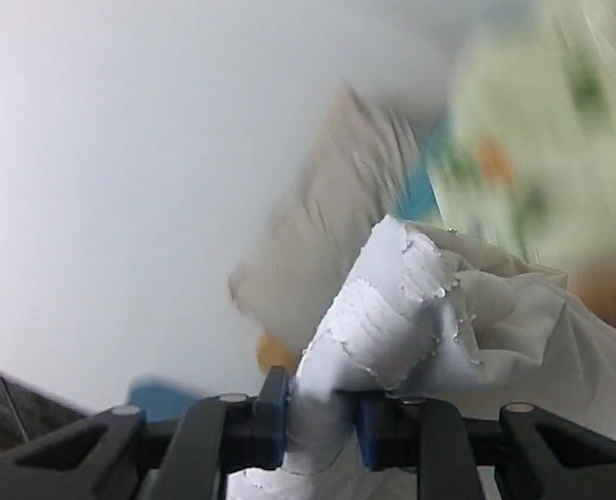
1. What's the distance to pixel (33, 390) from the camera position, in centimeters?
Roughly 154.0 cm.
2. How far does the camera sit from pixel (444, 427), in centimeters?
Depth: 8.4 cm.
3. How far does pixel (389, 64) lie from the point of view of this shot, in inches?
Looks like 53.8 in.
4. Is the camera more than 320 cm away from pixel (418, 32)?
no
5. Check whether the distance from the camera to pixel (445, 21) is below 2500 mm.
yes
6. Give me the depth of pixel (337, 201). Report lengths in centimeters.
122.1 cm.
